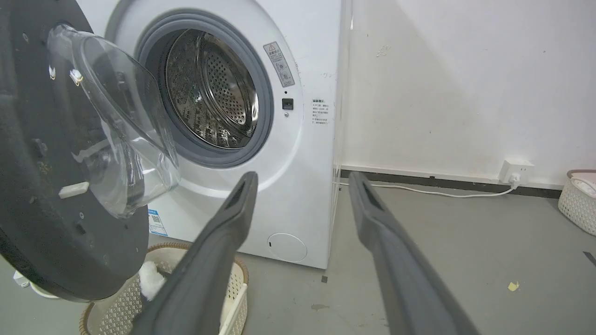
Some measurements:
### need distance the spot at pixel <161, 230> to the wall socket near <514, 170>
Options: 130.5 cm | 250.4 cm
130.5 cm

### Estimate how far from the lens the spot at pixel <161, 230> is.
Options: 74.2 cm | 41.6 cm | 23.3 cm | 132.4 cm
74.2 cm

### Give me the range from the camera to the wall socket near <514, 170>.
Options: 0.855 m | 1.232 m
0.855 m

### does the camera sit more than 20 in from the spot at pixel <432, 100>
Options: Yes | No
Yes

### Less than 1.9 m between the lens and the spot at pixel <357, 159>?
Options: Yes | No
Yes

